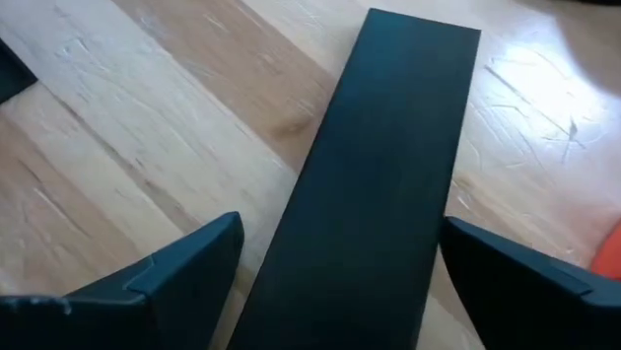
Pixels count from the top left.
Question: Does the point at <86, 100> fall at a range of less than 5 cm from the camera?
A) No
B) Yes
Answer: A)

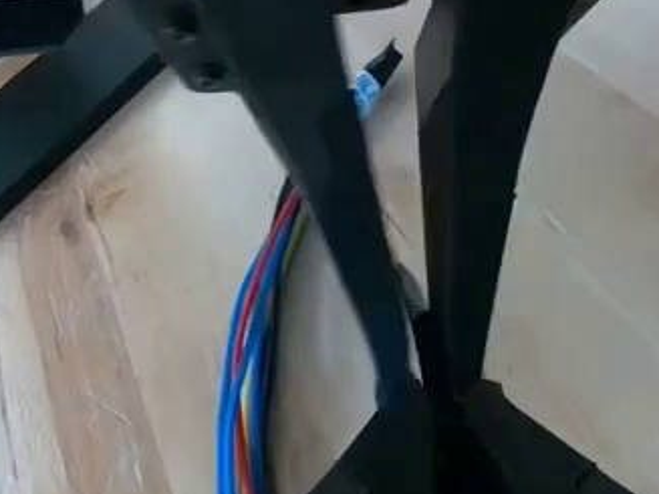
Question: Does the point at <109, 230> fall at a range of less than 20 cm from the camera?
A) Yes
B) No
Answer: B)

